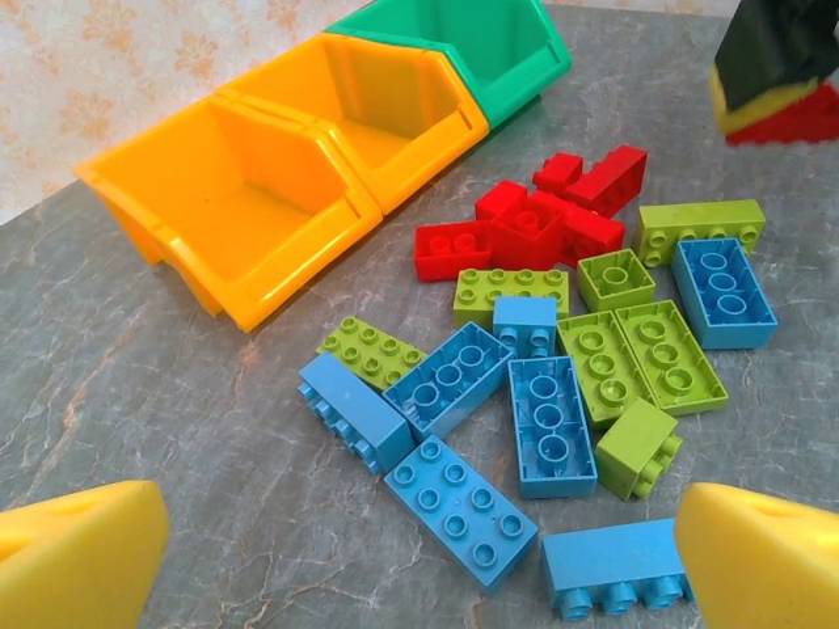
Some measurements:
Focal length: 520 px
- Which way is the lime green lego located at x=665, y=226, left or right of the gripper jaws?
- Right, no doubt.
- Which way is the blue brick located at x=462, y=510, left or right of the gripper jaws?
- Right, no doubt.
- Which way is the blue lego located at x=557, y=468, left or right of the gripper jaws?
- Right, no doubt.
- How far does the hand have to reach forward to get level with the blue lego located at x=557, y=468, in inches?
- Roughly 4.2 in.
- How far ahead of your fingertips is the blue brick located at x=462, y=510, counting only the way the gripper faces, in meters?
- 0.091 m or so.
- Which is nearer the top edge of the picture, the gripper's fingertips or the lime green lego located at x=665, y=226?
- The lime green lego located at x=665, y=226 is nearer the top of the picture than the gripper's fingertips.
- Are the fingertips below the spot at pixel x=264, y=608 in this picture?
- No.
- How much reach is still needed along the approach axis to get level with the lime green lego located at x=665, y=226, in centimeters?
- Roughly 21.9 cm ahead of the tips.
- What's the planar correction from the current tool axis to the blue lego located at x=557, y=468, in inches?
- Move 2.4 in right and 3.4 in down.
